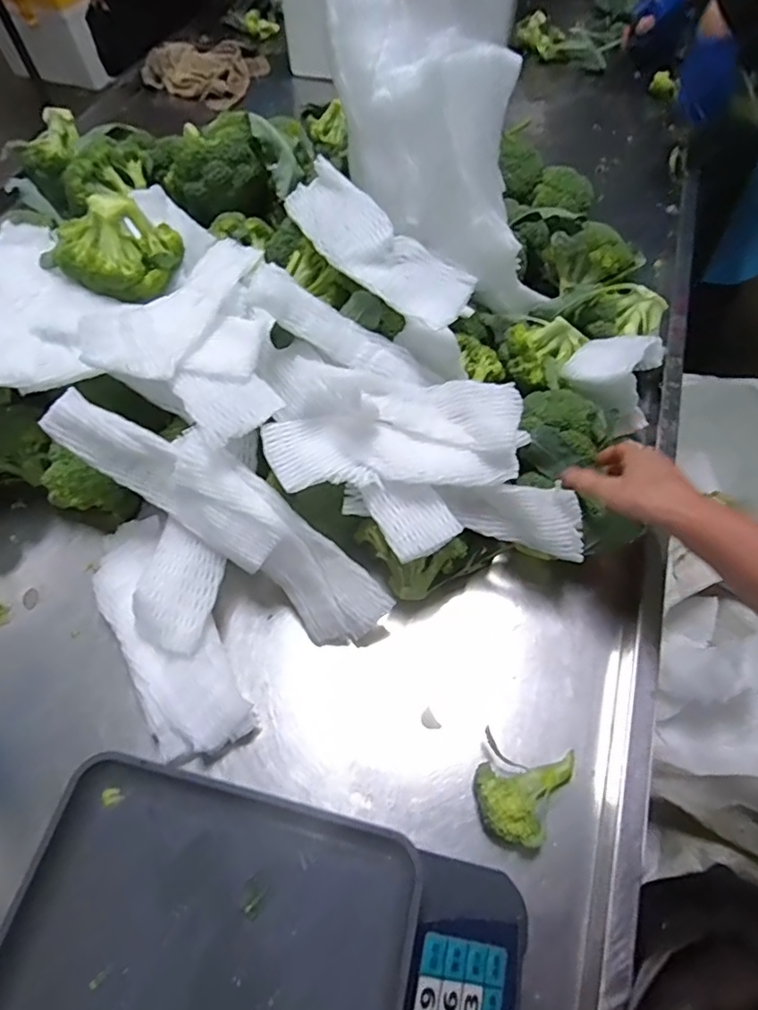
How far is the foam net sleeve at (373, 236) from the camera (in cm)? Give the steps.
Endpoints: (297, 186), (458, 317)
Actual span ≈ 19.7 cm
Apparent span = sqrt((458 - 297)^2 + (317 - 186)^2) = 208 px
Focal length ≈ 560 px
Distance from the camera = focal length * actual span / apparent span = 560 * 19.7 / 208 = 53.0 cm
